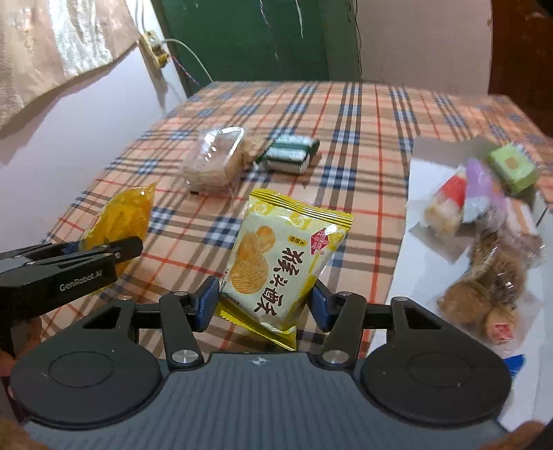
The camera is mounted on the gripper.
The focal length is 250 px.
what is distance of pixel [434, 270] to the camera 160 millimetres
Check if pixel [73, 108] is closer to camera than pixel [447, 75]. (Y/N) Y
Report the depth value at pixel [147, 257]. 232 millimetres
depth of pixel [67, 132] 539 millimetres
